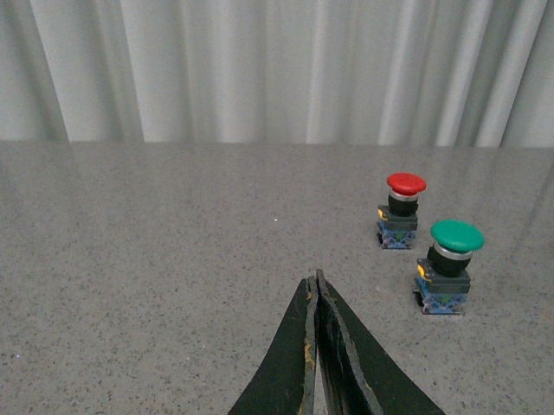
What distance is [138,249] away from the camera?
0.370 meters

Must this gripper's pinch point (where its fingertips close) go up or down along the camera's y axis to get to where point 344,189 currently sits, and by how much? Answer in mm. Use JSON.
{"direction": "up", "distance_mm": 54}

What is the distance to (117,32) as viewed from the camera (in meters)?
0.606

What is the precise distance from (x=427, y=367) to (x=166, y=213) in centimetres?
33.3

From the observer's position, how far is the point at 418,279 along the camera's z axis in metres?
0.297

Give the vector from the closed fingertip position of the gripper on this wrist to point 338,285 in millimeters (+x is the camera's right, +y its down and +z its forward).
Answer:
(49, 47, 221)

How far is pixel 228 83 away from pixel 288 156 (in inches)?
6.81

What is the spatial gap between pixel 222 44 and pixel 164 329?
0.498 metres

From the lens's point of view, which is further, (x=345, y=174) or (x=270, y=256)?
(x=345, y=174)

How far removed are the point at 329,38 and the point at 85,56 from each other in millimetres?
436

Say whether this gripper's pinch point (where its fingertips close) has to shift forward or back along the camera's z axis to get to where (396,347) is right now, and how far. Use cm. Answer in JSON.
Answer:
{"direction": "forward", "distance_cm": 16.1}

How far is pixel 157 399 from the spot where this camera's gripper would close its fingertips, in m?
0.182

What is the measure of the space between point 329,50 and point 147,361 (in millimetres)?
551

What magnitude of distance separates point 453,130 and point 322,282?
673mm

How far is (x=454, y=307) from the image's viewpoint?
11.34 inches

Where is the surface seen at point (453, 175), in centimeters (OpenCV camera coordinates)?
(28.4, -6.0, 55.2)

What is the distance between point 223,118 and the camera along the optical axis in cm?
65.6

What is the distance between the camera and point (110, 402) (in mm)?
223

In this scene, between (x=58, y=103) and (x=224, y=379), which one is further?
(x=58, y=103)

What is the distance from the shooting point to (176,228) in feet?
1.333

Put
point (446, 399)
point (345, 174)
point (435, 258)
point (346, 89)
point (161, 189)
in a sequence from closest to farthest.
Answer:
point (446, 399) → point (435, 258) → point (161, 189) → point (345, 174) → point (346, 89)

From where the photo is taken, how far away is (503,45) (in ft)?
1.959

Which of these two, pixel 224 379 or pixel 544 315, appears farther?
pixel 544 315

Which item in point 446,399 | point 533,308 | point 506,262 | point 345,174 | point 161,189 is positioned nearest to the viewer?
point 446,399

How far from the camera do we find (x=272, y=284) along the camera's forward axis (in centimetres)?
32.4

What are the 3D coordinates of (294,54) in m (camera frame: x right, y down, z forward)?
(0.032, -0.281, 0.613)

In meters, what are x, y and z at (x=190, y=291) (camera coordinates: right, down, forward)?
(-0.079, 0.072, 0.314)
